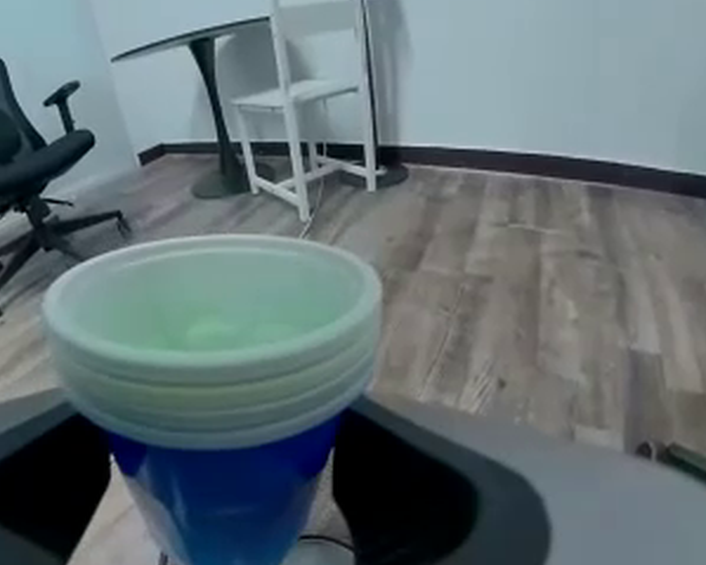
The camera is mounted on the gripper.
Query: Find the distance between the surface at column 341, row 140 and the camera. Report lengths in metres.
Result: 1.699 metres
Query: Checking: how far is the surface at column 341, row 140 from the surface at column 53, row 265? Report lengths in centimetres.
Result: 144.5 centimetres
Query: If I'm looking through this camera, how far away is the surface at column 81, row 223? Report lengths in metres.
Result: 1.074 metres
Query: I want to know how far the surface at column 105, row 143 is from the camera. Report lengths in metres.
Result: 1.912 metres
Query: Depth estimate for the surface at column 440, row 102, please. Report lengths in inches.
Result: 55.3 inches
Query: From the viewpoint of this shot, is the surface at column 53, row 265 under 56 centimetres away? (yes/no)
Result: No
